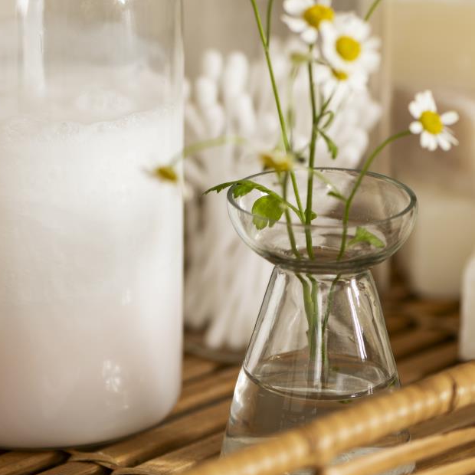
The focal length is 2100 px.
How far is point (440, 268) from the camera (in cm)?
63.1
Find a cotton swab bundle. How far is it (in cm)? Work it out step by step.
Pixel: (247, 139)
Endpoints: (206, 344), (281, 42)
Size in the image = sqrt((281 - 206)^2 + (344 - 42)^2) = 311 px
Real size ≈ 8.8 cm
Depth = focal length * real size / size in the image = 2100 * 8.8 / 311 = 59.4 cm
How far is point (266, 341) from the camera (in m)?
0.517
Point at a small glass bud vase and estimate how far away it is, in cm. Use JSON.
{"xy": [315, 303], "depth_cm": 50.9}
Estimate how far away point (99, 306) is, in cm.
53.0
